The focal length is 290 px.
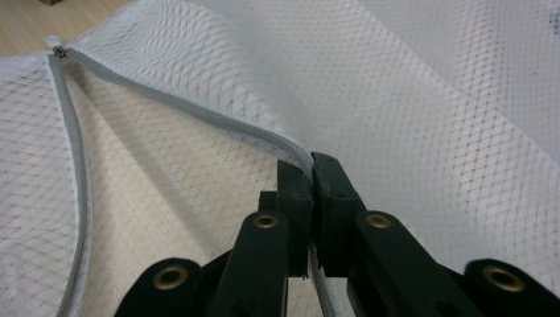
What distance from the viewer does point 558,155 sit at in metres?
0.206

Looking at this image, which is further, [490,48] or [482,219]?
[490,48]

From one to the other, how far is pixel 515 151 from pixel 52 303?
30.3 cm

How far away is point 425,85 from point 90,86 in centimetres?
25.1

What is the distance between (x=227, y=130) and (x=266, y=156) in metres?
0.031

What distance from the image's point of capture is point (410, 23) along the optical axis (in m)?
0.246

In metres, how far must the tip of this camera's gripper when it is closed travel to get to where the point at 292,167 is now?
0.009

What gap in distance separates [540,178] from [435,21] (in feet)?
0.494

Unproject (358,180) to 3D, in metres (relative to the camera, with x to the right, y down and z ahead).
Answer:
(0.054, 0.015, 0.195)

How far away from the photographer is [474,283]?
58mm

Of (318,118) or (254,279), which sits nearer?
(254,279)

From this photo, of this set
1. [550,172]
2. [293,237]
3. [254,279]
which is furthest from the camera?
[550,172]

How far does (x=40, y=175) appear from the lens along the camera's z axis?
0.178 meters

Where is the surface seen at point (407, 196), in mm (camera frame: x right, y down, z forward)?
(87, 26, 194)

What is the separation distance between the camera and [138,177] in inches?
7.21

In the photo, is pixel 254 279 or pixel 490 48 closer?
pixel 254 279

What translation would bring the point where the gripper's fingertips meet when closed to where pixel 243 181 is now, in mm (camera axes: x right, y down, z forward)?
(-32, 9, 76)

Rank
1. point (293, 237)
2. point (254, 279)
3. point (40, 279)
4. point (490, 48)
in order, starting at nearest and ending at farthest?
1. point (254, 279)
2. point (293, 237)
3. point (40, 279)
4. point (490, 48)

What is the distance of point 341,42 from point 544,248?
0.647 feet

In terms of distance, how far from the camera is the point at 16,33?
0.216m

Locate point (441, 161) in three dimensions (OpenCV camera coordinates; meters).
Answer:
(0.115, 0.003, 0.202)

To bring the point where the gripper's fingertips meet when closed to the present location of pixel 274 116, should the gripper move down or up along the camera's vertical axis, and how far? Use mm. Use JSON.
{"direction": "up", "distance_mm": 30}

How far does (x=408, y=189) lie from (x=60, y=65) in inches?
10.38

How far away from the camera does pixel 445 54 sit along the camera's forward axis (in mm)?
235

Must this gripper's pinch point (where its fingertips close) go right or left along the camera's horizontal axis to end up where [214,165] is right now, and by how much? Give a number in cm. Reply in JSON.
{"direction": "left", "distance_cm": 5.2}

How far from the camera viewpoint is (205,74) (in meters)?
0.182

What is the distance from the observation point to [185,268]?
62 millimetres
